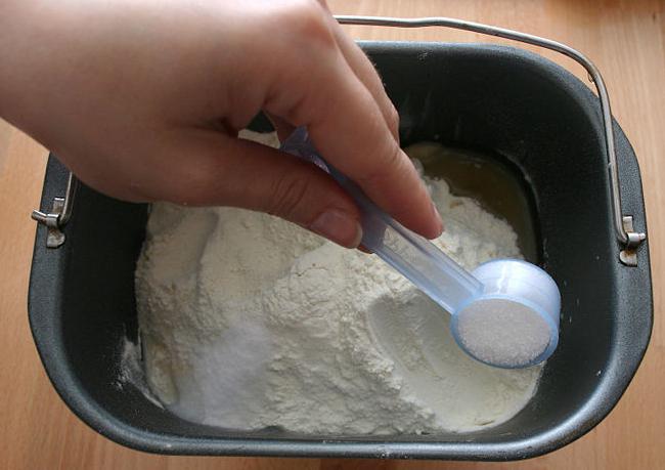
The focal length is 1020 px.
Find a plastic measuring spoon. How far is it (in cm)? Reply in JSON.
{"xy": [472, 300], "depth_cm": 30.5}
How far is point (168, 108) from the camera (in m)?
0.25
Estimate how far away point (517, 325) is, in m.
0.30
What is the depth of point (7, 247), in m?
0.37
